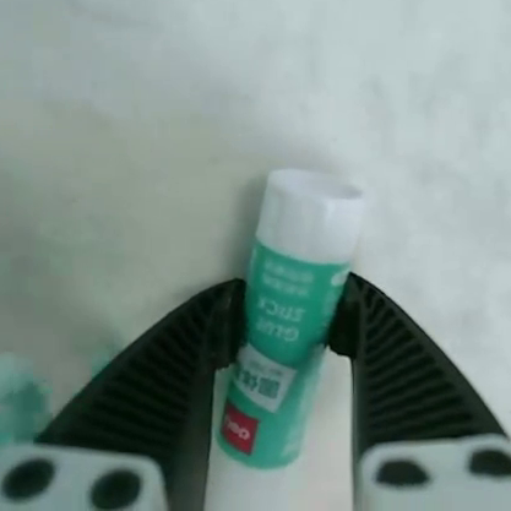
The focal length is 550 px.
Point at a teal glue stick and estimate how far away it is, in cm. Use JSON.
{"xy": [310, 211], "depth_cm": 12.3}
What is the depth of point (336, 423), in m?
0.16
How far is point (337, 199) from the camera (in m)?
0.12
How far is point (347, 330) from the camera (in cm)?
13.3
